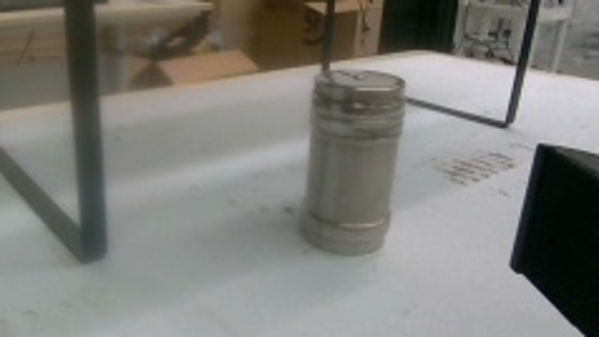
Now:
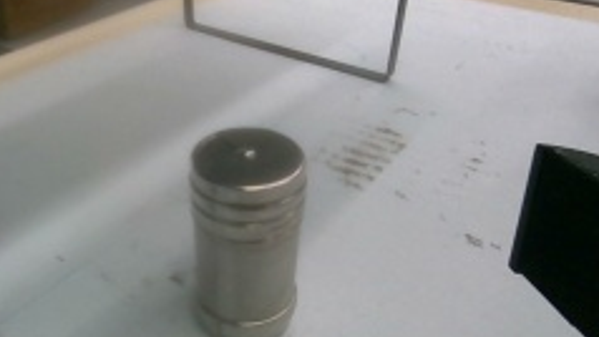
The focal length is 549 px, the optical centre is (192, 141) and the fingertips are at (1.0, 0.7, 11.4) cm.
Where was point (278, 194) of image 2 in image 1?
[381, 99]
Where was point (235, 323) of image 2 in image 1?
[334, 224]
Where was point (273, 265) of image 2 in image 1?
[371, 169]
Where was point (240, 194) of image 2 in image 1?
[351, 93]
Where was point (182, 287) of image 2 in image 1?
[292, 215]
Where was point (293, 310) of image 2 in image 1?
[385, 232]
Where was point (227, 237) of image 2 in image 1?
[336, 133]
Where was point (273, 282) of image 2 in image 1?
[370, 186]
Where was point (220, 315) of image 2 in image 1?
[322, 217]
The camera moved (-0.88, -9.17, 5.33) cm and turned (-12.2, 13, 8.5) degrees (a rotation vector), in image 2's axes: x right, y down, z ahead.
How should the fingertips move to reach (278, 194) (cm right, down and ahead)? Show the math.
Match in image 1: (381, 99)
Lens distortion: small
Corrected for the turn = (381, 99) rotated by (12.2, -13, -8.5) degrees = (238, -36)
Shift in y = -36 - 194 = -230 px
Pixels from centre = -36 - 141 = -177 px
Depth = (focal length * move down - pixels from centre * move ahead) / shift = (549 * (-9.17) - (-177) * 5.33) / (-230) = (-5034.33 - (-943.41)) / (-230) = -4090.92 / (-230) = 17.8 cm
Right of the camera = (x - centre x) * depth / focal length = (278 - 192) * 17.8 / 549 = 2.8 cm
Down from the camera = (y - centre y) * depth / focal length = (194 - 141) * 17.8 / 549 = 1.7 cm
Offset = (right, down, depth) - fingertips = (2.8, 1.7, 17.8) - (1.0, 0.7, 11.4) = (1.8, 1.0, 6.4) cm
Between the fingers? no
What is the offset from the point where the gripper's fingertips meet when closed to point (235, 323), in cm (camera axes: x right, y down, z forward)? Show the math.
Match in image 1: (334, 224)
Lens distortion: small
Corrected for the turn = (334, 224) rotated by (12.2, -13, -8.5) degrees = (208, 94)
Shift in y = 94 - 323 = -229 px
Pixels from centre = 94 - 141 = -47 px
Depth = (focal length * move down - pixels from centre * move ahead) / shift = (549 * (-9.17) - (-47) * 5.33) / (-229) = (-5034.33 - (-250.51)) / (-229) = -4783.82 / (-229) = 20.9 cm
Right of the camera = (x - centre x) * depth / focal length = (235 - 192) * 20.9 / 549 = 1.6 cm
Down from the camera = (y - centre y) * depth / focal length = (323 - 141) * 20.9 / 549 = 6.9 cm
Offset = (right, down, depth) - fingertips = (1.6, 6.9, 20.9) - (1.0, 0.7, 11.4) = (0.6, 6.2, 9.5) cm
Between the fingers? no
